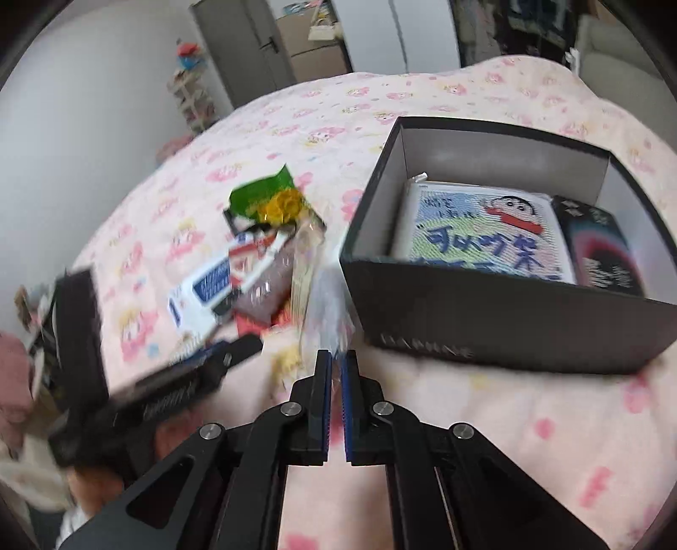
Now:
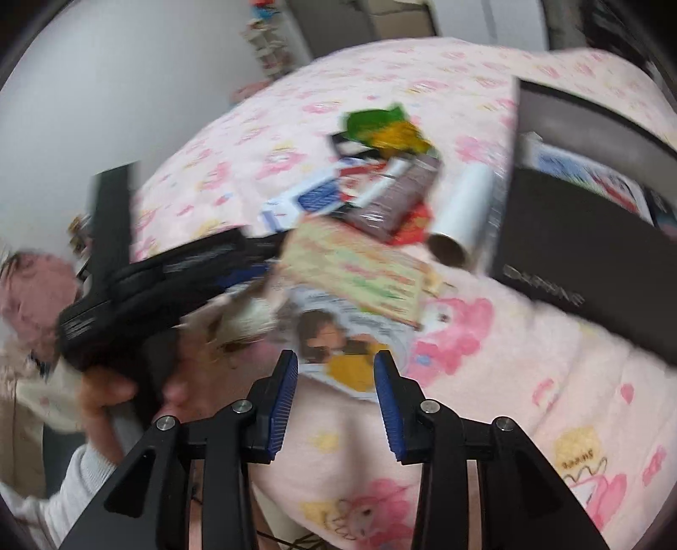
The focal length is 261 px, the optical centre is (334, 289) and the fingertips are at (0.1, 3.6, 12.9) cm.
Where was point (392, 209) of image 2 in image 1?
[271, 291]
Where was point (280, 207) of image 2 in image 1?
[182, 295]
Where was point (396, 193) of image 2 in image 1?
[273, 274]
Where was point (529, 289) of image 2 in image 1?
[411, 350]
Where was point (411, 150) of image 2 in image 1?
[293, 220]
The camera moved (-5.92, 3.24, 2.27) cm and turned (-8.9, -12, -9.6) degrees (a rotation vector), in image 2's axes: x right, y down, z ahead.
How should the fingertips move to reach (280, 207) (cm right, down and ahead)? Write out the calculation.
Match in image 1: (182, 295)
Lens distortion: too large to triangulate
Depth by eye ≈ 28.7 cm
Right of the camera ≈ -6.3 cm
Down from the camera ≈ -9.5 cm
From the fingertips = (right, down, depth) - fingertips = (-6.3, -9.5, 28.7) - (0.1, 3.6, 12.9) = (-6.4, -13.1, 15.8) cm
Between the fingers? no
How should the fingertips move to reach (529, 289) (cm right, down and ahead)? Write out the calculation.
Match in image 1: (411, 350)
Lens distortion: too large to triangulate
Depth by eye ≈ 16.2 cm
Right of the camera ≈ 15.2 cm
Down from the camera ≈ 0.0 cm
From the fingertips = (right, down, depth) - fingertips = (15.2, 0.0, 16.2) - (0.1, 3.6, 12.9) = (15.1, -3.6, 3.3) cm
Between the fingers? no
